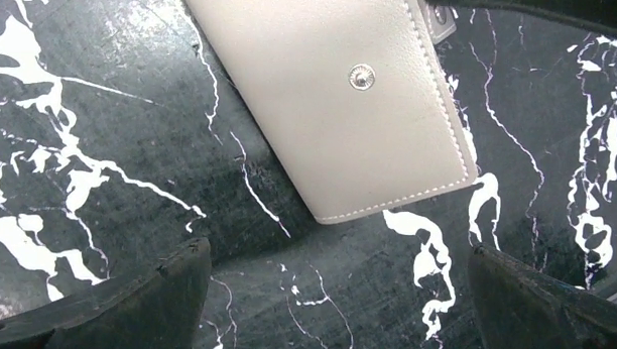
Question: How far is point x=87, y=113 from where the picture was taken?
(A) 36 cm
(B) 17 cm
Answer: (B) 17 cm

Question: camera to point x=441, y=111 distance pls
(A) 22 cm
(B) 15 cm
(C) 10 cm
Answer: (B) 15 cm

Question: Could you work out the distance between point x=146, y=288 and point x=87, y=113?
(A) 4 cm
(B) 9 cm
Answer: (B) 9 cm

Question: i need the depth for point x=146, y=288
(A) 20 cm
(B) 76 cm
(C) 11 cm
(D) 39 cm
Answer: (C) 11 cm

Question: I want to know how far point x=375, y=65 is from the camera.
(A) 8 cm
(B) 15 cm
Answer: (B) 15 cm

